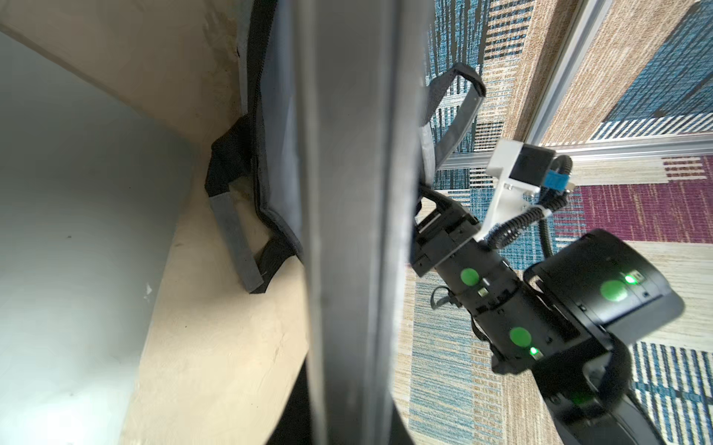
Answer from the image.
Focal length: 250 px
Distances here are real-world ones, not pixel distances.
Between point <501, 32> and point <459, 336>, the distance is 0.62 m.
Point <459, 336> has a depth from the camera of 0.64 m.
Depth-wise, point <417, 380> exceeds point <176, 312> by 0.45 m.
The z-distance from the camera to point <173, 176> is 0.19 m.
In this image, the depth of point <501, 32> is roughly 0.43 m.
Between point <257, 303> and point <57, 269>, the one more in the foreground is point <57, 269>.
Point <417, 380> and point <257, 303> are 0.56 m apart.
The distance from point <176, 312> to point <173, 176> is 0.10 m.
